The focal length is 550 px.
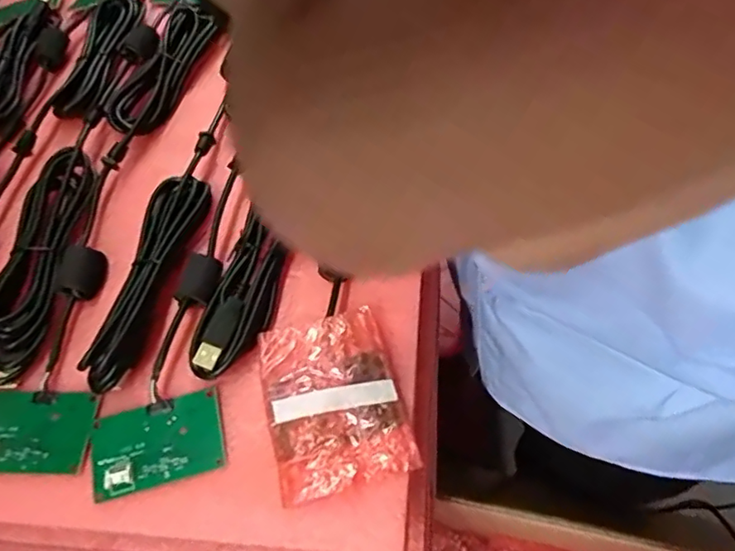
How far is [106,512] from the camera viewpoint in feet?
0.983

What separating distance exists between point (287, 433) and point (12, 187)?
0.273 m

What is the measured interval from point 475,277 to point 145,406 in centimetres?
22.8

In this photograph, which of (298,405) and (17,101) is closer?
(298,405)

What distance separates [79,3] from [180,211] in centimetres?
30.5

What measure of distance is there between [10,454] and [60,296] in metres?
0.093

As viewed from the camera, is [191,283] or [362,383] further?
[191,283]

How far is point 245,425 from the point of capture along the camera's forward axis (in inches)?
12.28

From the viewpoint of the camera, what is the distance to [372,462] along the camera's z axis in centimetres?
28.8

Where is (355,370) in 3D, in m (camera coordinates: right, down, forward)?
(-0.007, 0.053, 0.309)

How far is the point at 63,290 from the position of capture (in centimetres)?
34.8

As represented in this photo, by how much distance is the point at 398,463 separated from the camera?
0.290m

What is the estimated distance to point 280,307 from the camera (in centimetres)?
34.7

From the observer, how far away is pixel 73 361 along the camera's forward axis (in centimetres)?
33.7

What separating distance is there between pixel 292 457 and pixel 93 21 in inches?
16.88

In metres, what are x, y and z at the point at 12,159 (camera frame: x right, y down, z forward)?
(-0.255, -0.083, 0.409)

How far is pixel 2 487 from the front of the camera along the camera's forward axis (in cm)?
30.9

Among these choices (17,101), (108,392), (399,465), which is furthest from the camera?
(17,101)

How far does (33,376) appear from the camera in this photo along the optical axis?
0.330m

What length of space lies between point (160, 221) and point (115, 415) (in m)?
0.123

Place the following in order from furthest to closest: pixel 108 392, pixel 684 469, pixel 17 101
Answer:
1. pixel 17 101
2. pixel 684 469
3. pixel 108 392

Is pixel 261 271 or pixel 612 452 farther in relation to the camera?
pixel 612 452

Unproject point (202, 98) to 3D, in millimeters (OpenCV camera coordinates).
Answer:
(-131, -140, 447)
